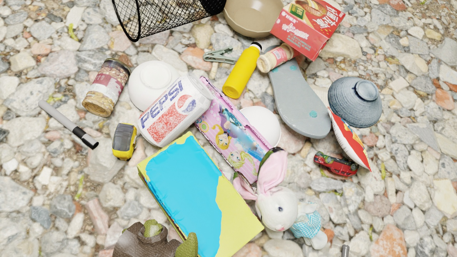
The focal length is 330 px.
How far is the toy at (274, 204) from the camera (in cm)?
57.4
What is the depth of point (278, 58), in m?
0.71
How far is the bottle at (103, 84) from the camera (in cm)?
64.5
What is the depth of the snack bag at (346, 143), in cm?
66.8
